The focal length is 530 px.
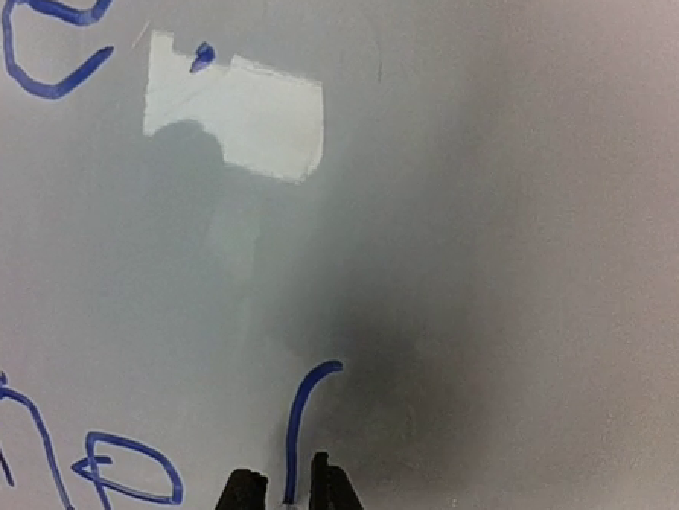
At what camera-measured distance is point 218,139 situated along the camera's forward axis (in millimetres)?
112

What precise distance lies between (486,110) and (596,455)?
0.344ft

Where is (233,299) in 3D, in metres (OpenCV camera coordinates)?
(-0.025, 0.011, 0.124)

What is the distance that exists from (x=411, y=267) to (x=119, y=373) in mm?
84

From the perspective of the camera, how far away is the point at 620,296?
0.392 feet

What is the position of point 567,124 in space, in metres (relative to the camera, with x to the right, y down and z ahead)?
(0.051, -0.028, 0.107)

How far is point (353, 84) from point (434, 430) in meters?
0.090

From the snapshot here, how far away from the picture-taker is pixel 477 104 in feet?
0.350

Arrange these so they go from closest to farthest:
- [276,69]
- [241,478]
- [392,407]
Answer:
[241,478], [276,69], [392,407]

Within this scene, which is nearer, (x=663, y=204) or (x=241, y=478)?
(x=241, y=478)

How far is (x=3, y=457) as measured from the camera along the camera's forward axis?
151 millimetres

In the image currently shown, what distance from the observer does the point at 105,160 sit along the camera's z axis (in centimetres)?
11.4

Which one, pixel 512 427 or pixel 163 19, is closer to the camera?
pixel 163 19

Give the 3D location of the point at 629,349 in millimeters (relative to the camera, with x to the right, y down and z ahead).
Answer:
(77, 26, 124)

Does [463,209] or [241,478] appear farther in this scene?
[463,209]

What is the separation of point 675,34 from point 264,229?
10.8 centimetres

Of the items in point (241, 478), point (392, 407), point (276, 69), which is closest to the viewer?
point (241, 478)

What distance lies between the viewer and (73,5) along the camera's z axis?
10.2 cm

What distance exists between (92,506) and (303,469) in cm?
8.0

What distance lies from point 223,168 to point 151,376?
62mm

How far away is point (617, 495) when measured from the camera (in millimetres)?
142

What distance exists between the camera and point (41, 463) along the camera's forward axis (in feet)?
0.491

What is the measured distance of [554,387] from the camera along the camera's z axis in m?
0.129
